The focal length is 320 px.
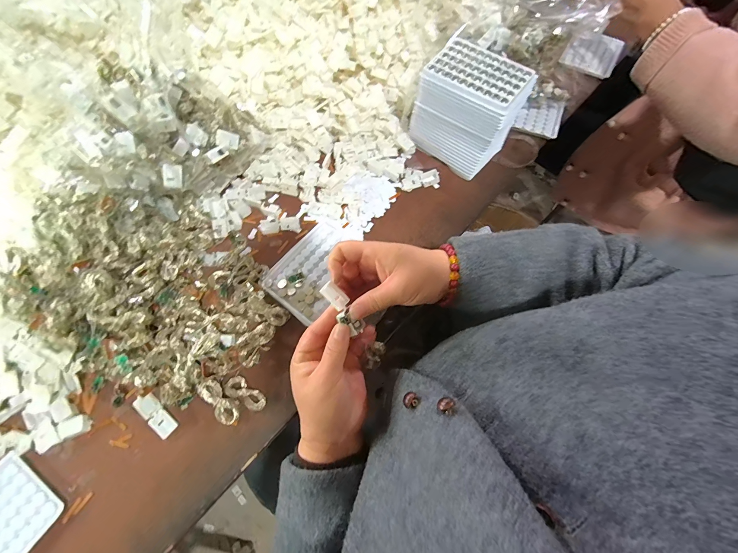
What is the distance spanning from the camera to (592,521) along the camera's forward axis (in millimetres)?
178

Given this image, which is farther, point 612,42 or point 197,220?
point 612,42

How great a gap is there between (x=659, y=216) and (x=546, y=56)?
0.485 meters

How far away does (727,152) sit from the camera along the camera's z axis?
478mm

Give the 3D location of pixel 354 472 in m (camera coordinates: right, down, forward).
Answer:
(-0.013, 0.179, 0.292)

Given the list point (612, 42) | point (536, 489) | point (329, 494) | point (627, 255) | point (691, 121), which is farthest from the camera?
point (612, 42)

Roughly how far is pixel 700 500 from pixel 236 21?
0.686 m

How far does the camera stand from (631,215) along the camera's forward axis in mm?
770

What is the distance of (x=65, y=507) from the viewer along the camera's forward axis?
0.335 m

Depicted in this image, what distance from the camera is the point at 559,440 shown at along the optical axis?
206 mm

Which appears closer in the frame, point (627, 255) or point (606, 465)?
point (606, 465)

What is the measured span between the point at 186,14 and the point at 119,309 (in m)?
0.491

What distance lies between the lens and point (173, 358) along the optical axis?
1.197 ft

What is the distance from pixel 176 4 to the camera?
50.6 cm

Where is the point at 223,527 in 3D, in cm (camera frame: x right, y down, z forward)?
(-43.3, 74.7, 95.0)

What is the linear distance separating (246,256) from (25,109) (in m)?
0.346

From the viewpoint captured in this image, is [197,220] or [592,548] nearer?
[592,548]

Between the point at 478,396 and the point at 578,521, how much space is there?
95 mm

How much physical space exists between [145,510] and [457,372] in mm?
354

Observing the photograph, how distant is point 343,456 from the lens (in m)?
0.296

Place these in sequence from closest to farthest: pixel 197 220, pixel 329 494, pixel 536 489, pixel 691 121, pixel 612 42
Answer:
pixel 536 489 < pixel 329 494 < pixel 197 220 < pixel 691 121 < pixel 612 42

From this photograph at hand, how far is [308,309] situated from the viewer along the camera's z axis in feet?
1.307

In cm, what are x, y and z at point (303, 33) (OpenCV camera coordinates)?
(-10.1, -37.3, 49.2)
